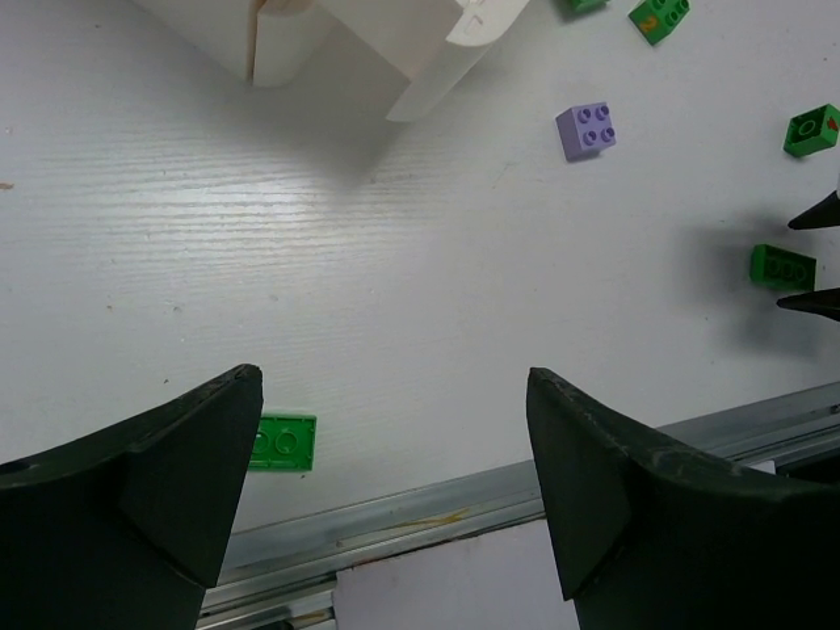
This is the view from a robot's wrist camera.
**Question:** Is the green lego near (780,269) beyond where the jaws end up after a 600 mm advance along their pointing direction? Reply YES or NO.
**Answer:** NO

**Question:** How far left or right of the fingertips is the green brick near (284,445)?
**Answer:** Left by 69 mm

**Question:** How far away is the purple brick near (584,125) from the hand's fingertips?
**Answer:** 294 mm

**Question:** Give the lateral move that would center the gripper on the green lego near (780,269).
**Answer:** Right by 319 mm

